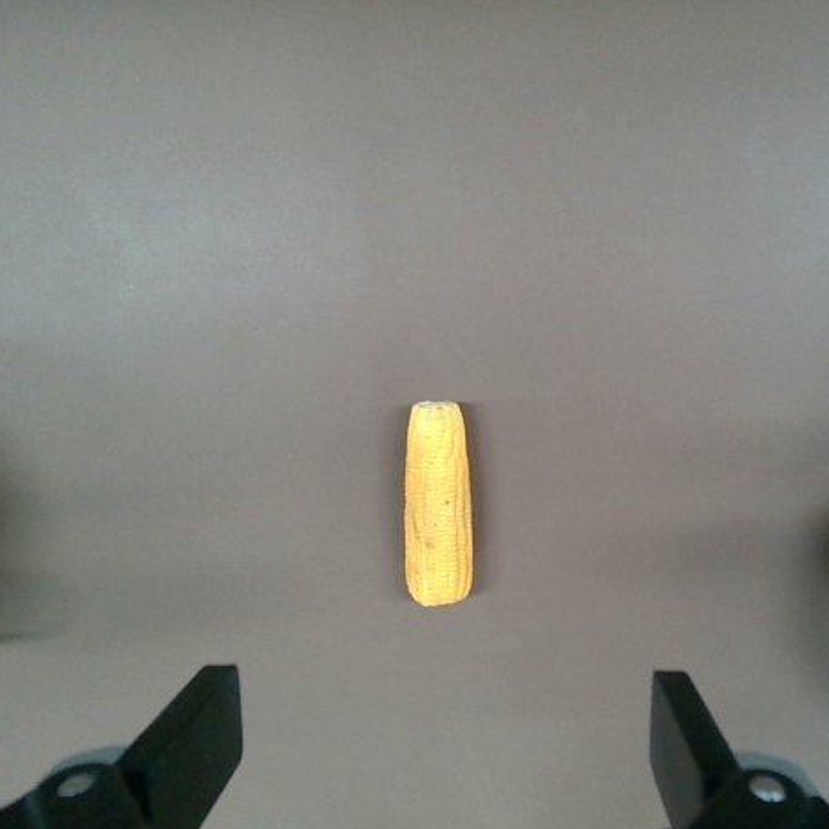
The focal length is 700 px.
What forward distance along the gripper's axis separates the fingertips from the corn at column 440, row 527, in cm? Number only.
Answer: 34.5
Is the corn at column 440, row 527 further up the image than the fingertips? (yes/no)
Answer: Yes
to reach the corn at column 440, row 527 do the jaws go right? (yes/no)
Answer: No
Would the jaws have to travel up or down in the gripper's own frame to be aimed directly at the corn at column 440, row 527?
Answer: down
